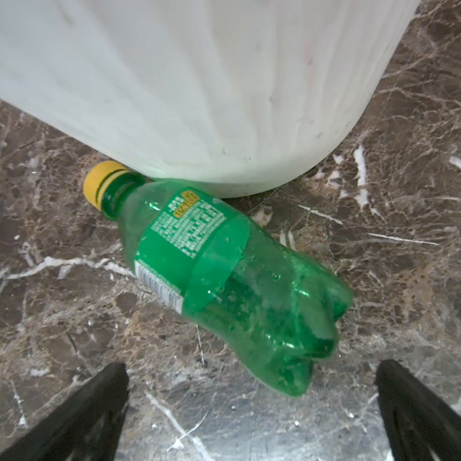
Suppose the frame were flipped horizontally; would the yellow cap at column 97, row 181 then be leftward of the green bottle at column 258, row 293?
no
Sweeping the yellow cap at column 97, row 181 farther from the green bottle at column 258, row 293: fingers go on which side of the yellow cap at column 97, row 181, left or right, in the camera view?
right
